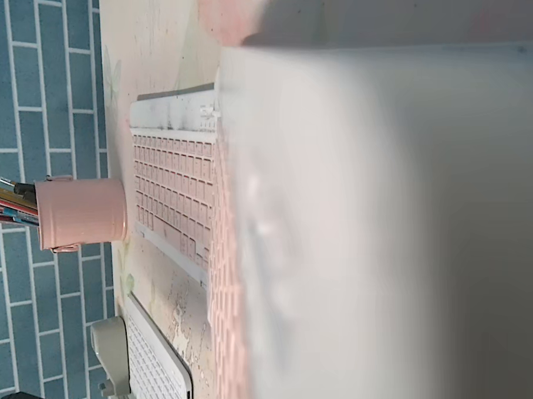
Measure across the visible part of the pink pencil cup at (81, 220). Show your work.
Actual size ≈ 8.3 cm
Edge pixels: (78, 180), (84, 243)
Size in the image = √((84 - 78)² + (243 - 180)²) = 63 px
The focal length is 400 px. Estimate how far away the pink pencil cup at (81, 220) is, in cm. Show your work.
Depth = focal length × actual size / size in the image = 400 × 8.3 / 63 = 52.7 cm
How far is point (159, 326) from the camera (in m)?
0.469
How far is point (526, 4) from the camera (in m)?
0.115
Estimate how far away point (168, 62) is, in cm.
36.7
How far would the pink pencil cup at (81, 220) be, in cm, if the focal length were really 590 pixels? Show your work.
Depth = focal length × actual size / size in the image = 590 × 8.3 / 63 = 77.7 cm
